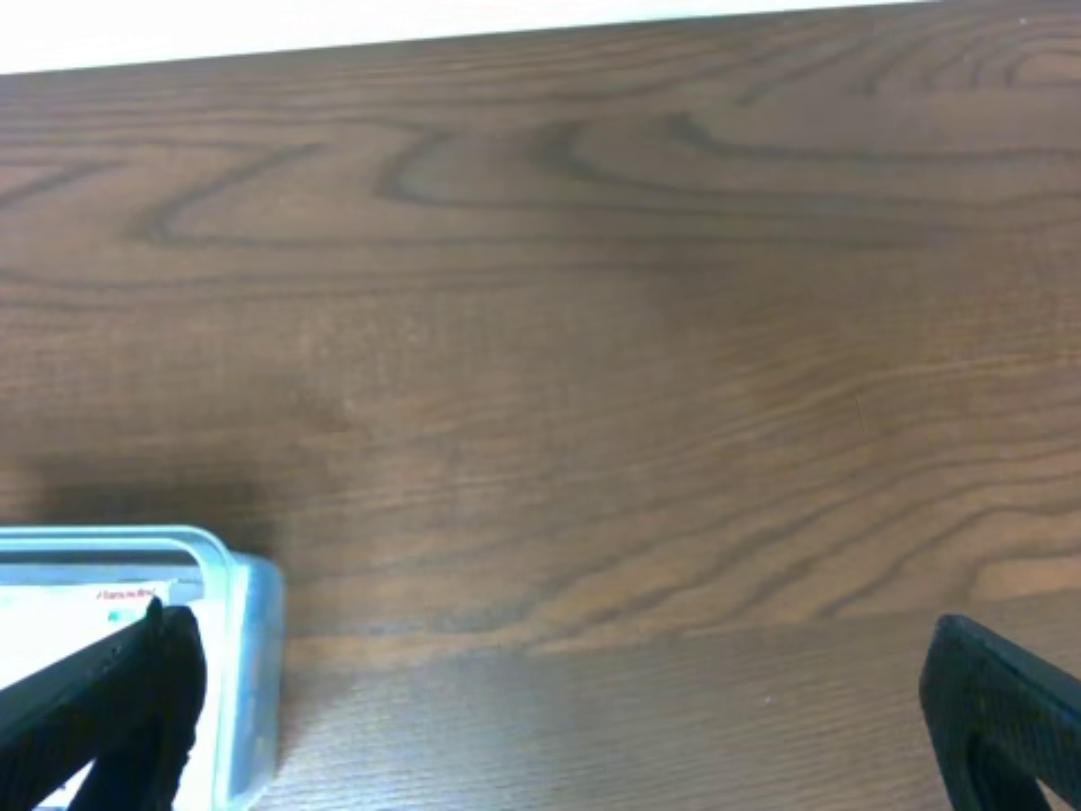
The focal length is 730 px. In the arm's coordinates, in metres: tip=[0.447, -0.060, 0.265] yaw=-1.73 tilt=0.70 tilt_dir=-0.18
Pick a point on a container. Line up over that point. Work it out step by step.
Container: pixel (224, 582)
Spot straight below the gripper: (554, 621)
Offset right in the picture ≈ -0.142 m
Offset up in the picture ≈ 0.017 m
Picture right, in the arm's axes = (cos(yaw), sin(yaw)) = (cos(-1.73), sin(-1.73)) = (-0.159, -0.987)
Picture up, in the arm's axes = (-sin(yaw), cos(yaw)) = (0.987, -0.159)
Move = offset right * picture right + offset up * picture up = -0.142 * (-0.159, -0.987) + 0.017 * (0.987, -0.159) = (0.039, 0.137) m
Goal = tip + move = (0.447, -0.060) + (0.039, 0.137) = (0.486, 0.077) m
Length of the move = sqrt(0.039^2 + 0.137^2) = 0.142 m
Lined up already (within 0.02 m)? 0.142 >= 0.02, so no
